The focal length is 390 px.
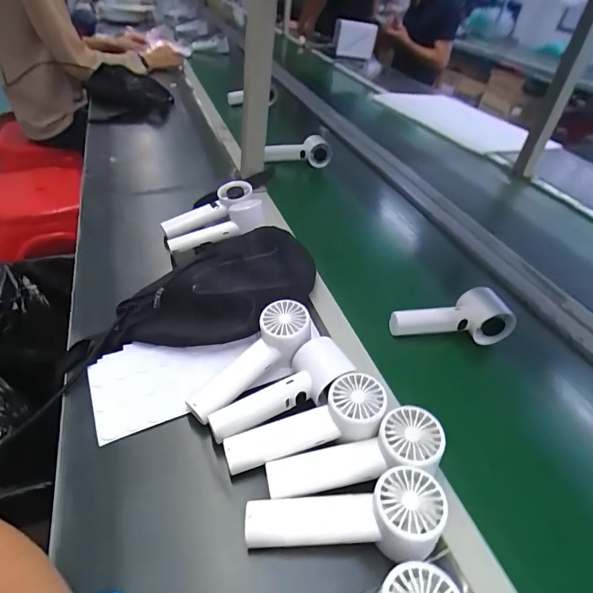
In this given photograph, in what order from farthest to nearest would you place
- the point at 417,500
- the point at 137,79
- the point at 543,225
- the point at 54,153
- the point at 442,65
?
1. the point at 442,65
2. the point at 54,153
3. the point at 137,79
4. the point at 543,225
5. the point at 417,500

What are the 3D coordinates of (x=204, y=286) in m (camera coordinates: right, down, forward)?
(-0.116, -0.013, 0.492)

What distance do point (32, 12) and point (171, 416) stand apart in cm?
146.3

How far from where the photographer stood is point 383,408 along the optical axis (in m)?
0.356

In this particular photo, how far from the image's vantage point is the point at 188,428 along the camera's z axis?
39.3 cm

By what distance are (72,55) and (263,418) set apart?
1361 millimetres

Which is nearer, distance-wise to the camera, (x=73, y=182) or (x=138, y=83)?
(x=138, y=83)

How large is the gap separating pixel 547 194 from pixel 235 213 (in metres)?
0.802

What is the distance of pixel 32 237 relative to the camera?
49.22 inches

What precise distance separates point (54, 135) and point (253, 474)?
1.610 meters

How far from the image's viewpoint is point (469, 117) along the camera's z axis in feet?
4.620

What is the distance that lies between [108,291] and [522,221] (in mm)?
1034

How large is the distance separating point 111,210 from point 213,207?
0.767 feet

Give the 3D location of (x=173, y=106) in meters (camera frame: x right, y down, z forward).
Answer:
(-0.365, -0.562, 1.162)

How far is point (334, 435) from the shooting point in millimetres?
371

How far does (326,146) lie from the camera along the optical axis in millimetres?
897

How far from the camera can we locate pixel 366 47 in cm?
190.5

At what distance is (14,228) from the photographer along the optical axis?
1.252 m

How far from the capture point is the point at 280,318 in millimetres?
427

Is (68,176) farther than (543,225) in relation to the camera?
Yes

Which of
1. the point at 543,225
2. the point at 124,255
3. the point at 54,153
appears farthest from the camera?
the point at 54,153

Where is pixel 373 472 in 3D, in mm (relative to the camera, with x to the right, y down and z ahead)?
(67, 152, 340)

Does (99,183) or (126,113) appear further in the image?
(126,113)
